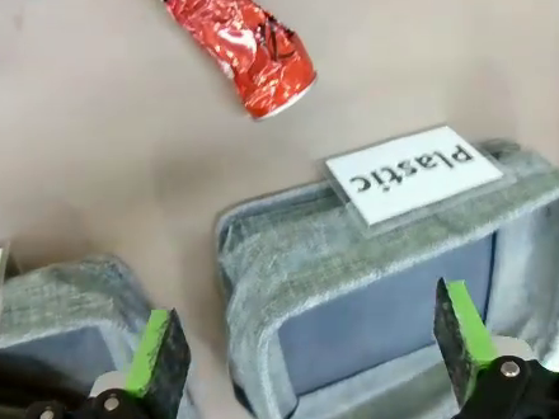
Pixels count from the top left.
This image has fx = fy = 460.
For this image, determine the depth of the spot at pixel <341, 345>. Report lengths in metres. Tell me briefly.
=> The spot at pixel <341, 345> sits about 0.393 m away.
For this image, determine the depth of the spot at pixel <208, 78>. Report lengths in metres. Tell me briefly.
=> The spot at pixel <208, 78> sits about 0.295 m away.
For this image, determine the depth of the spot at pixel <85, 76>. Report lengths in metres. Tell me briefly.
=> The spot at pixel <85, 76> sits about 0.272 m away.
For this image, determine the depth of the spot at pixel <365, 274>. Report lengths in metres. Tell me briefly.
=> The spot at pixel <365, 274> sits about 0.245 m away.
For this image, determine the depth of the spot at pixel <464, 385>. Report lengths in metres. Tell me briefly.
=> The spot at pixel <464, 385> sits about 0.106 m away.
